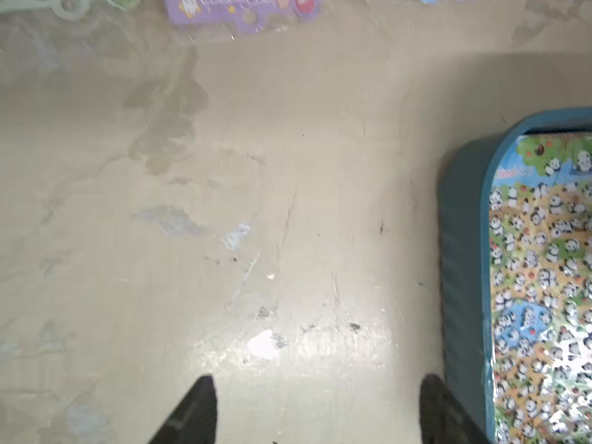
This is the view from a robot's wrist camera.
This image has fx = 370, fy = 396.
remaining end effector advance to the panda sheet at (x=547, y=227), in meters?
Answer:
0.167 m.
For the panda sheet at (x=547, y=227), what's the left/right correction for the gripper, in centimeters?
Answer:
Right by 16.7 cm.
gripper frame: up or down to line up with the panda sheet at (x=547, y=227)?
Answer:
Down.
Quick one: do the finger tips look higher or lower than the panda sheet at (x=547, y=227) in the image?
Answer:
Lower.
